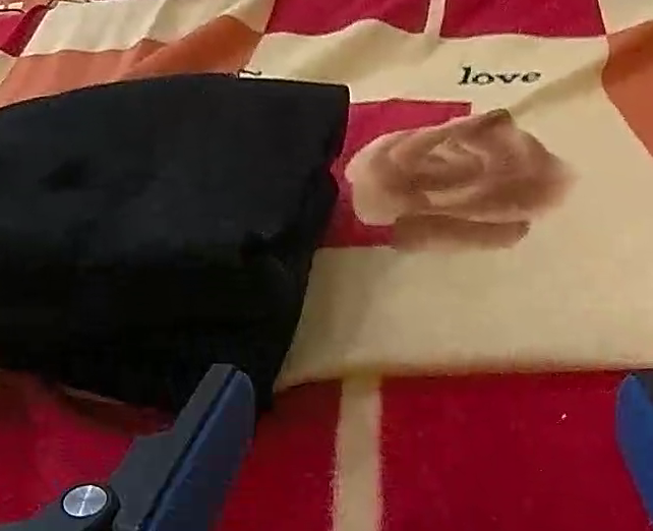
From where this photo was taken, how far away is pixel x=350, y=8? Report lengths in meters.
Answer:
0.445 meters
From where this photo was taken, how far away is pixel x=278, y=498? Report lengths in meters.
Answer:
0.149 meters
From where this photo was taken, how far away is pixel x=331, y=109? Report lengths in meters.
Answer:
0.227 meters
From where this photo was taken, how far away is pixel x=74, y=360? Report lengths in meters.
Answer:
0.173 meters
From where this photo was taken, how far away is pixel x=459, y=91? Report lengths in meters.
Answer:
0.373 meters
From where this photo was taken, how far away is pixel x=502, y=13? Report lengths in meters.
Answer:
0.430 meters
